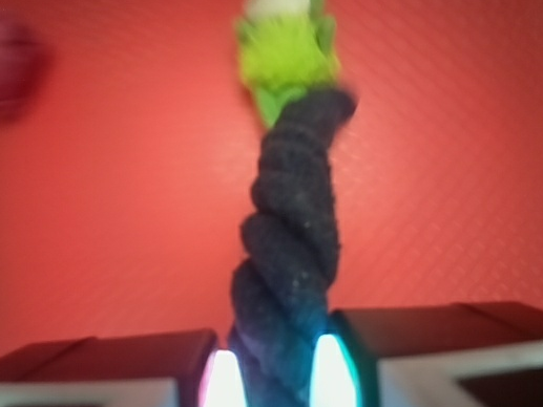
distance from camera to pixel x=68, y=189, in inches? Approximately 6.8 inches.
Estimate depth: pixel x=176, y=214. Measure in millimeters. About 171 millimeters from the camera.
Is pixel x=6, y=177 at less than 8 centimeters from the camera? No
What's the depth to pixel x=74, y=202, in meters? About 0.172 meters.
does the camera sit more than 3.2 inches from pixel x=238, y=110 Yes
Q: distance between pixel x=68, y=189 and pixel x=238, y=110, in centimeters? Close to 9.4 centimeters.
